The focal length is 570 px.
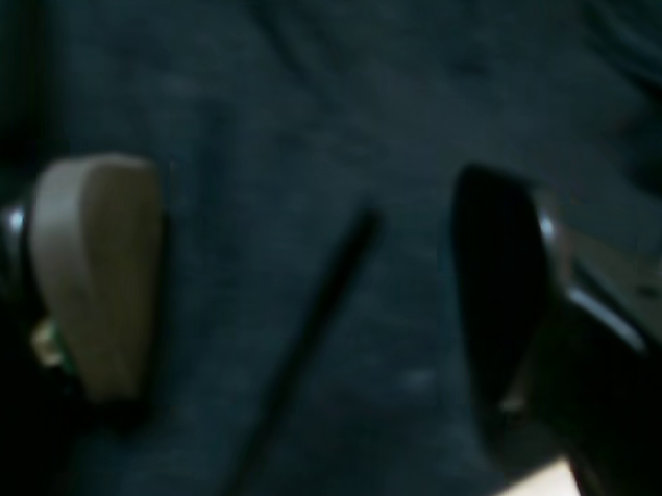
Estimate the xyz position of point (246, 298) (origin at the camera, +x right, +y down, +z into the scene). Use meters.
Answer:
(-0.020, 0.012, 0.136)

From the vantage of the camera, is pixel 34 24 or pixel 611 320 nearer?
pixel 611 320

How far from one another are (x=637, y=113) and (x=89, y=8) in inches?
5.83

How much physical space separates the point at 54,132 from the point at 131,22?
3.5cm

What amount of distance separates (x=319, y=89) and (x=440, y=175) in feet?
0.13

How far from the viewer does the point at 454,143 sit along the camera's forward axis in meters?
0.15

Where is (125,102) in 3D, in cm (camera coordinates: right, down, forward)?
(-5.2, -3.6, 14.1)

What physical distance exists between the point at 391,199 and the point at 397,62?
0.04 metres

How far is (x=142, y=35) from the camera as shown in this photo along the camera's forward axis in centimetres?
14.4

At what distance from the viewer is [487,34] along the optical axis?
0.16 metres

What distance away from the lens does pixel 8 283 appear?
0.08 metres

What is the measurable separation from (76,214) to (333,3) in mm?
101

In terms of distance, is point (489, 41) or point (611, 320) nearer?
point (611, 320)

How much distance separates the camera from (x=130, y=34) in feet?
0.47

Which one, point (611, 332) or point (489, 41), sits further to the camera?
point (489, 41)

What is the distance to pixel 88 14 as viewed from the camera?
142 millimetres

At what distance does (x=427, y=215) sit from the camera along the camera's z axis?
146 millimetres

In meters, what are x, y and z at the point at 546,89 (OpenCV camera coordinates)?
(0.059, -0.043, 0.159)

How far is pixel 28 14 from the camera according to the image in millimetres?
135

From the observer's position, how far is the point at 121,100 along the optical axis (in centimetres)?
14.1

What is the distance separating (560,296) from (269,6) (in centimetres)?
11.0
